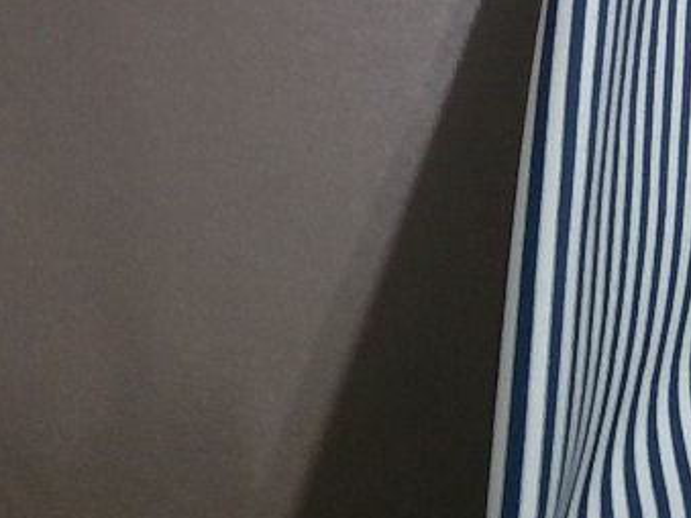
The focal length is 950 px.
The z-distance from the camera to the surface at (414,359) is 20.4 centimetres.
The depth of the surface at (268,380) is 19.4 centimetres.
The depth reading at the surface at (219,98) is 20.1 centimetres.
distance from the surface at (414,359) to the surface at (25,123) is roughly 9.1 centimetres
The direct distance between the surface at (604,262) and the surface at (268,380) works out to 7.7 centimetres.
